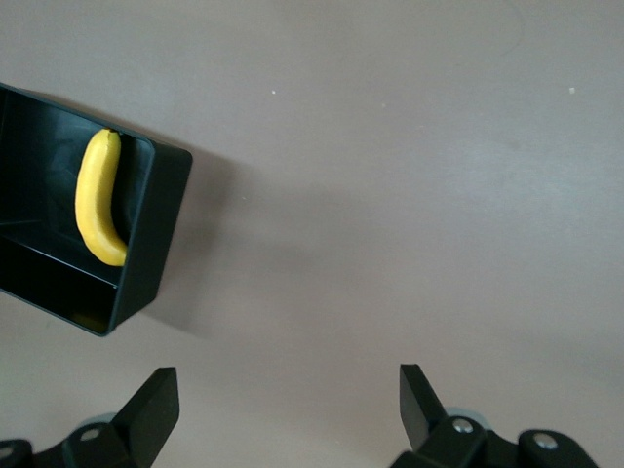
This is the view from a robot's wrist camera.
Input: Give the pixel coordinates of the box.
Output: column 147, row 244
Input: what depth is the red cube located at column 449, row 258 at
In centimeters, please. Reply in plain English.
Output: This photo doesn't show any red cube.
Input: Please compute the straight-line distance between the spot at column 561, row 330 and the spot at column 601, row 133. In centimeters, please. Reply in plain English.
Output: The actual distance between the spot at column 561, row 330 and the spot at column 601, row 133 is close to 22.2 centimetres.
